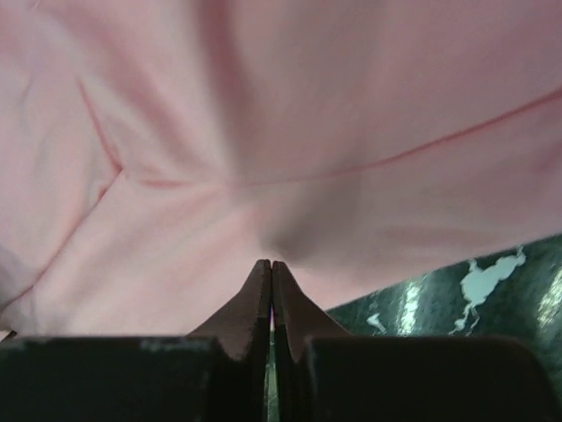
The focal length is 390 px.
Q1. What's the camera's distance to the spot at pixel [411, 257] in centimetres?
A1. From the lens, the spot at pixel [411, 257] is about 13 cm away.

Q2. The spot at pixel [416, 264] to the spot at pixel [415, 306], how far in centimetres?
A2. A straight line from the spot at pixel [416, 264] to the spot at pixel [415, 306] would be 3 cm long.

Q3. Compare the depth of the spot at pixel [416, 264] and the spot at pixel [94, 359]; which is closer to the camera?
A3. From the camera's viewpoint, the closer of the spot at pixel [416, 264] and the spot at pixel [94, 359] is the spot at pixel [94, 359].

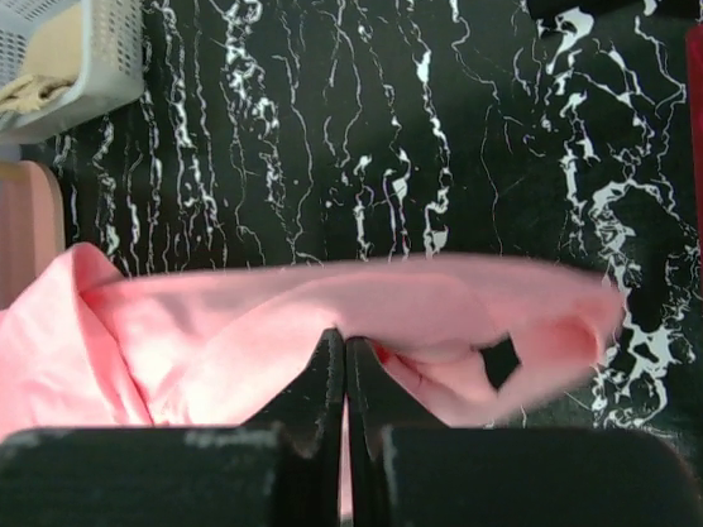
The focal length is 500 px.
Q4. What's the camera's distance to the spot at pixel [377, 201] in centimetres?
A4. From the lens, the spot at pixel [377, 201] is about 47 cm away.

Q5. The spot at pixel [680, 448] to the spot at pixel [312, 162], how far in centimetres?
A5. A straight line from the spot at pixel [680, 448] to the spot at pixel [312, 162] would be 40 cm long.

Q6. Compare the depth of the spot at pixel [549, 224] and the spot at pixel [378, 43]; which is closer to the camera?
A6. From the camera's viewpoint, the closer of the spot at pixel [549, 224] and the spot at pixel [378, 43] is the spot at pixel [549, 224].

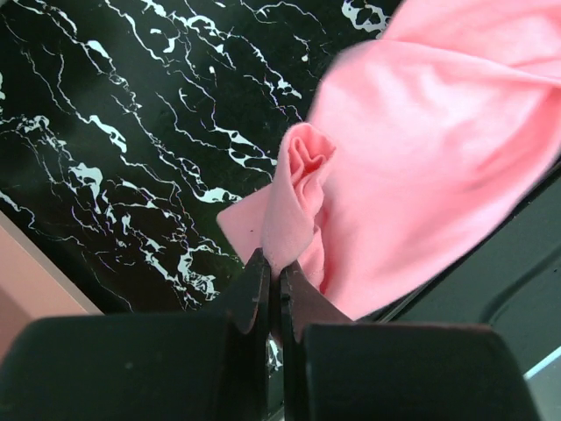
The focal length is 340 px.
Q7. What's the camera's distance to the spot at pixel [283, 181] in centimetres?
A7. From the lens, the spot at pixel [283, 181] is about 12 cm away.

Q8. The spot at pixel [372, 85] to the spot at pixel [441, 30], how far in centimetres?
A8. A straight line from the spot at pixel [372, 85] to the spot at pixel [441, 30] would be 6 cm long.

Q9. Compare the depth of the spot at pixel [424, 329] and the spot at pixel [372, 85]; which is closer to the camera?
A9. From the camera's viewpoint, the closer of the spot at pixel [424, 329] and the spot at pixel [372, 85] is the spot at pixel [424, 329].

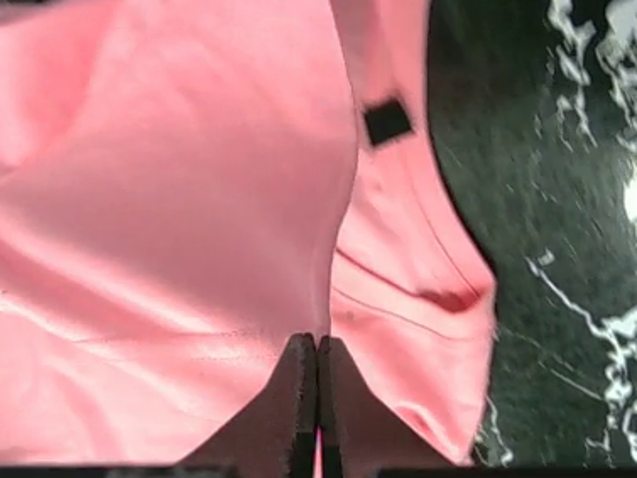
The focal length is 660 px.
Q10. What's the camera's distance to the spot at pixel [159, 110] in centimetres?
A10. From the lens, the spot at pixel [159, 110] is about 27 cm away.

Q11. The spot at pixel [379, 406] to the spot at pixel [196, 92], how far in centimetres?
A11. A straight line from the spot at pixel [379, 406] to the spot at pixel [196, 92] would be 19 cm long.

Q12. Compare the depth of the spot at pixel [7, 144] and the spot at pixel [384, 24]; which is closer to the camera?
A12. From the camera's viewpoint, the closer of the spot at pixel [7, 144] and the spot at pixel [384, 24] is the spot at pixel [384, 24].

